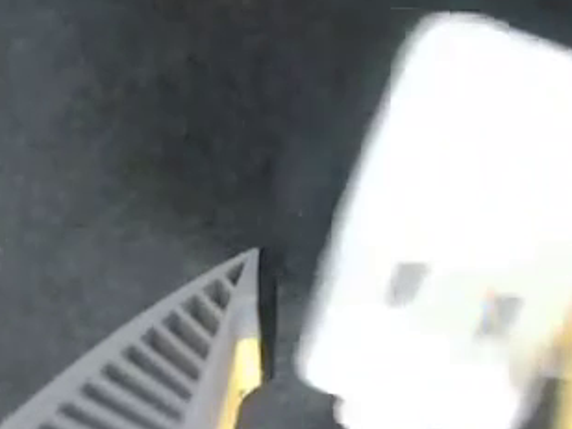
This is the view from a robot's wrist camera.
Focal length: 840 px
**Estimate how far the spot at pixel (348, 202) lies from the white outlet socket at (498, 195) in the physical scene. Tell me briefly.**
Roughly 0.029 m.

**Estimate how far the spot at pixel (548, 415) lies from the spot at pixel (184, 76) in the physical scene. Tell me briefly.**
Roughly 0.075 m.

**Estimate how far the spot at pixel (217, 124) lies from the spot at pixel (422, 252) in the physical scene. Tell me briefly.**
Roughly 0.036 m.

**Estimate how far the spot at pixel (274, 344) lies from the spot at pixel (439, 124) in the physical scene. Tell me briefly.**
Roughly 0.050 m.

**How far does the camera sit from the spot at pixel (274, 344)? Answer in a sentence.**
The camera is 0.133 m from the spot at pixel (274, 344).

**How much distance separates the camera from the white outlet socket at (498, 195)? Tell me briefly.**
Approximately 0.099 m.

